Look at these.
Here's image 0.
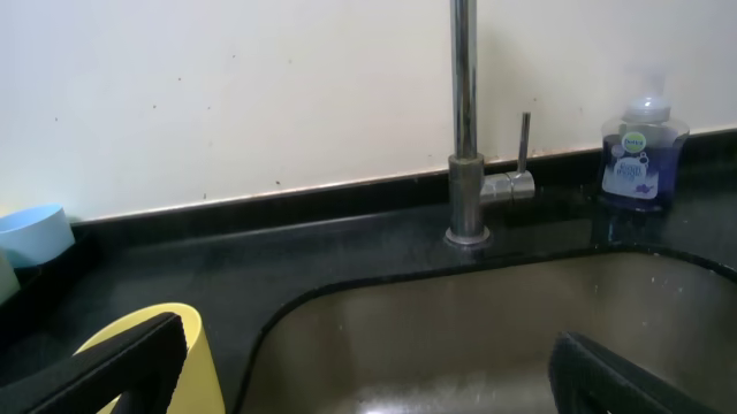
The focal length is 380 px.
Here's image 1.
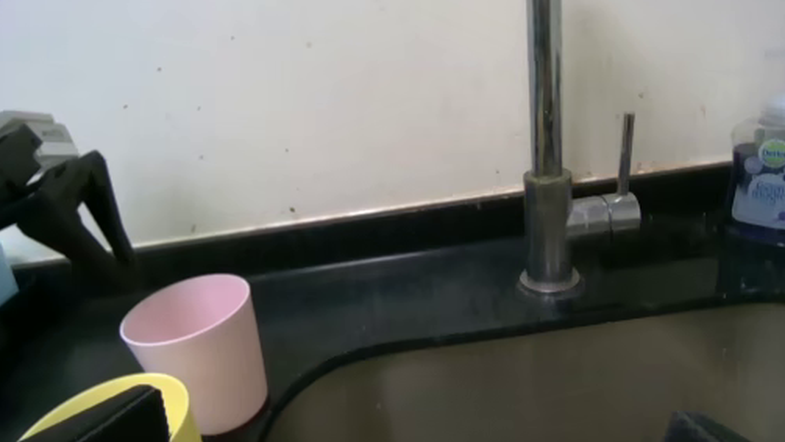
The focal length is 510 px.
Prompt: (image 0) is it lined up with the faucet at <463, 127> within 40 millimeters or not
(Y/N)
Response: N

